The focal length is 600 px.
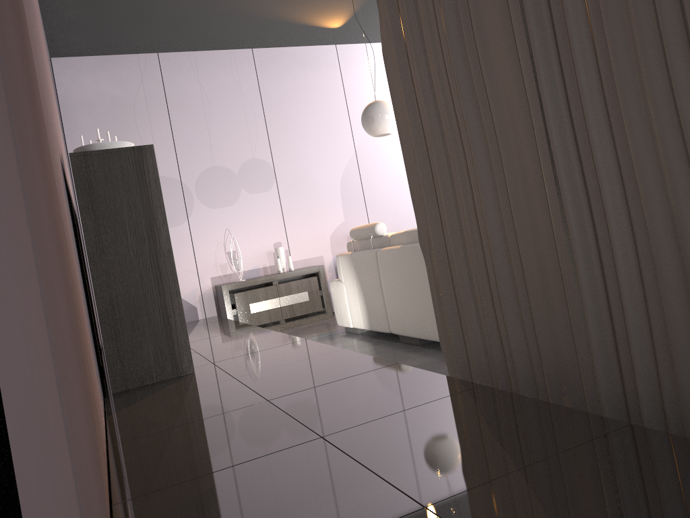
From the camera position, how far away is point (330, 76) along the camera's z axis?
22.4 ft

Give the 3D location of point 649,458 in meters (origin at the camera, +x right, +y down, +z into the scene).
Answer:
(0.54, 0.41, 1.06)

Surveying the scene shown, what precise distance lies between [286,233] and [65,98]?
8.35 feet

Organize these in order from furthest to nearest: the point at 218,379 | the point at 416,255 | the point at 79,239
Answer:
the point at 79,239
the point at 416,255
the point at 218,379

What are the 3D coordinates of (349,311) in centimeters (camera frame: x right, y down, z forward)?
(4, 66, 483)

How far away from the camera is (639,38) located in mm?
1237

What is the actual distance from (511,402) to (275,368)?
4.03 ft

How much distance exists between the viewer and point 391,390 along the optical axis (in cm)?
183

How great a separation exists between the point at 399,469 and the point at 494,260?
768 millimetres

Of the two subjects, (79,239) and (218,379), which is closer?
(218,379)

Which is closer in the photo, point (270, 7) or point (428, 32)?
point (428, 32)

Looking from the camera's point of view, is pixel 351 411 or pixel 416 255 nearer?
pixel 351 411

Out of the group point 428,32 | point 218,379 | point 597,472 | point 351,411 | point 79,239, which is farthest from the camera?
point 79,239

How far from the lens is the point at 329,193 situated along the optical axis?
671 cm

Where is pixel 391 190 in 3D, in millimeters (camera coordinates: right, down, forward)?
(550, -457, 7015)

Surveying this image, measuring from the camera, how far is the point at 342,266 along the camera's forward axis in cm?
479

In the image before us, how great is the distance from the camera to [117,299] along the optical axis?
8.70ft

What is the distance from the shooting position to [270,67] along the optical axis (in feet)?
21.5

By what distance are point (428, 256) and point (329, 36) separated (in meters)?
4.96

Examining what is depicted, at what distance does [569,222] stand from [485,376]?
2.28 feet

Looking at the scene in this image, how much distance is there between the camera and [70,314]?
1138mm

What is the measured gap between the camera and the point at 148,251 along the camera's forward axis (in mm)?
2720

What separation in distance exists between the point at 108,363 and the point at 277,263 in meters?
3.54
